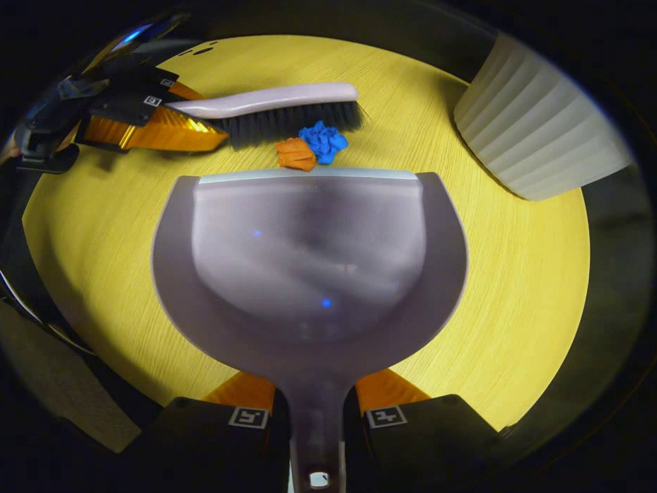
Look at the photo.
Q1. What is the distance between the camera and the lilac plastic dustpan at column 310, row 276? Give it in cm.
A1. 15.3 centimeters

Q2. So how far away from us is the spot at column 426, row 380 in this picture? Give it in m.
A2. 0.161 meters

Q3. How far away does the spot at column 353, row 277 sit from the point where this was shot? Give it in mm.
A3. 155 millimeters

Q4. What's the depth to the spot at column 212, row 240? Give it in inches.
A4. 6.0 inches

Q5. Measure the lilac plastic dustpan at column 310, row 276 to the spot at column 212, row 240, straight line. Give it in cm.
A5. 7.9 centimeters

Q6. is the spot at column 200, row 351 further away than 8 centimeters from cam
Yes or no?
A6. Yes

